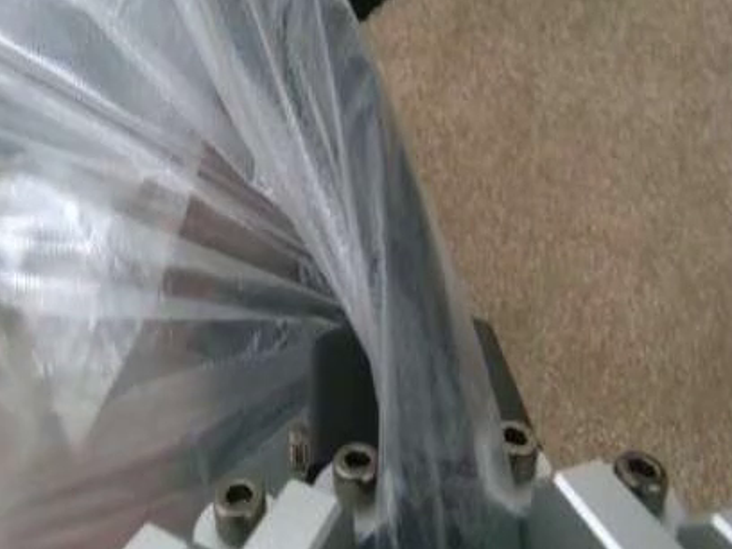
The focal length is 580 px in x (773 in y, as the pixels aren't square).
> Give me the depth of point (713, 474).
32.9 centimetres from the camera.
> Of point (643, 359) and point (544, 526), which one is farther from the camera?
Looks like point (643, 359).
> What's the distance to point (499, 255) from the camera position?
Maybe 41.1 centimetres.
